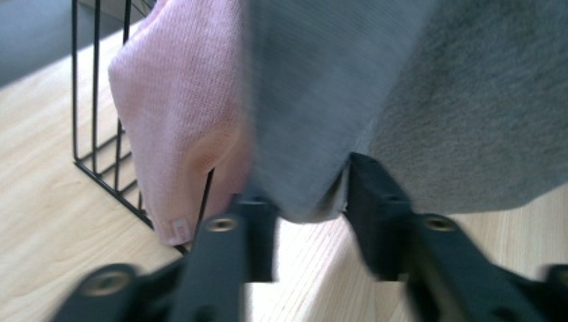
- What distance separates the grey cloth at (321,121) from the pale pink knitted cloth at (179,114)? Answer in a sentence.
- The estimated distance from the pale pink knitted cloth at (179,114) to the grey cloth at (321,121) is 8.4 centimetres.
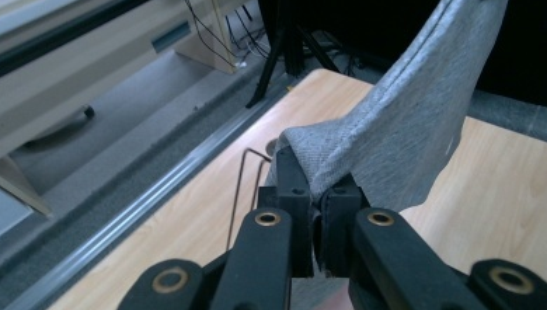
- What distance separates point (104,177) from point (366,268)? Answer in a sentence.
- The estimated distance from point (366,268) to point (104,177) is 156.4 centimetres.
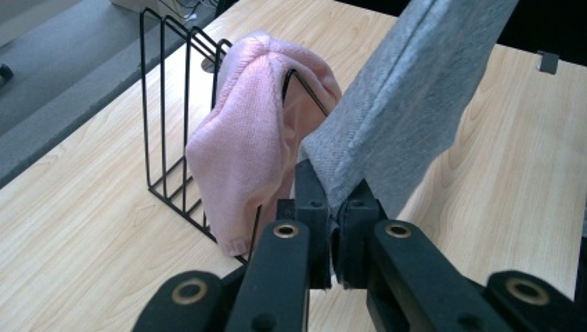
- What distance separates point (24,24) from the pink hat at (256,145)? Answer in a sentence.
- The estimated distance from the pink hat at (256,145) to point (24,24) is 135.7 centimetres.
